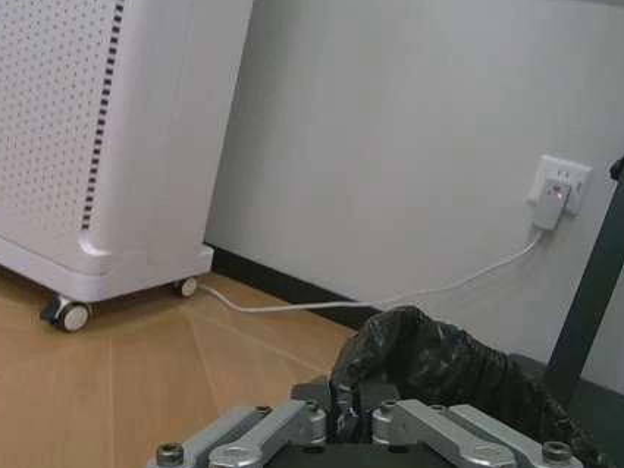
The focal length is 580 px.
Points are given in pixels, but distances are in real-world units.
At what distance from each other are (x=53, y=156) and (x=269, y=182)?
0.494 metres

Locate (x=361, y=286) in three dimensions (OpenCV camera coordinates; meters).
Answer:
(0.101, 0.110, 1.182)

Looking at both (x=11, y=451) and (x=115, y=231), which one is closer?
(x=11, y=451)

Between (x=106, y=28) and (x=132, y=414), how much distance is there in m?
0.512

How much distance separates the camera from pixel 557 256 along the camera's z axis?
1012mm

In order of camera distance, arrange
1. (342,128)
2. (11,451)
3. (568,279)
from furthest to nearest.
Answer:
(342,128)
(568,279)
(11,451)

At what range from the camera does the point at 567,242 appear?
100.3cm

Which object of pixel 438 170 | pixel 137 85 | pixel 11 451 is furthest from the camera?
pixel 438 170

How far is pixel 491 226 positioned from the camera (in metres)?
1.059

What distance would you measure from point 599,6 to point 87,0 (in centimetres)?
79.2

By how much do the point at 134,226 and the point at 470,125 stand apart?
0.614 meters

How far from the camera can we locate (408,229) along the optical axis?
44.38 inches

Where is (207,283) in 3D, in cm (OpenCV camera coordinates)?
(-22.5, 10.9, 124.7)

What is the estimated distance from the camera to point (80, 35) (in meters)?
0.811

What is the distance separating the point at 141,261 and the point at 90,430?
335 mm

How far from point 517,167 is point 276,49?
21.42 inches

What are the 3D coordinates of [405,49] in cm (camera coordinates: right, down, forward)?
(17.5, -34.5, 110.1)

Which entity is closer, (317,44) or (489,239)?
(489,239)

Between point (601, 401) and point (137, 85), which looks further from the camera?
point (601, 401)

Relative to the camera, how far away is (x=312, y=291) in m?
1.223

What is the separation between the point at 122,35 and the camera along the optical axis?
2.600 ft

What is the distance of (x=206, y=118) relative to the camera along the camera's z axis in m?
0.987

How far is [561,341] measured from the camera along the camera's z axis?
2.456ft
